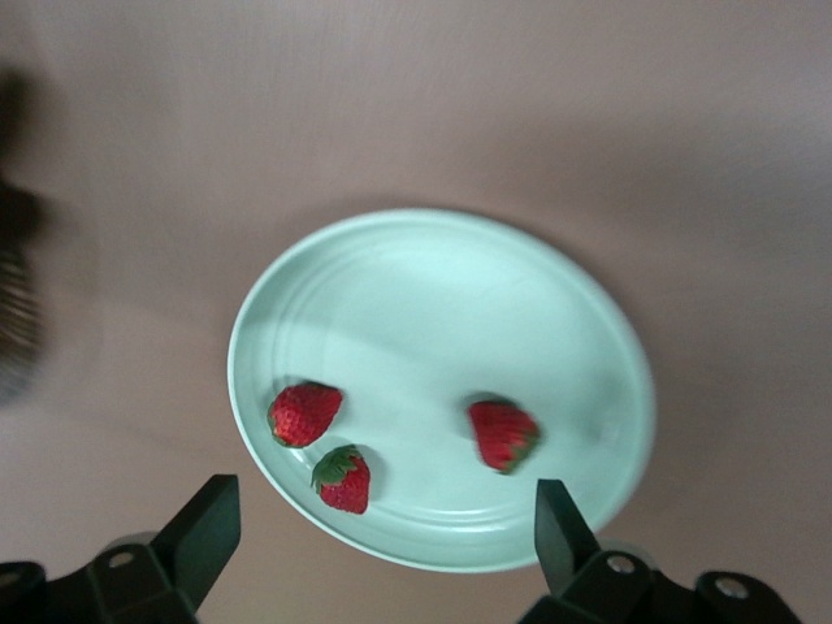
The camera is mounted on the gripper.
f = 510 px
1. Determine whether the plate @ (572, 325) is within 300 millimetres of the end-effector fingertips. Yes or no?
yes
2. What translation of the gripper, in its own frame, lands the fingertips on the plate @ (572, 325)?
right: 78 millimetres / up: 53 millimetres / forward: 65 millimetres
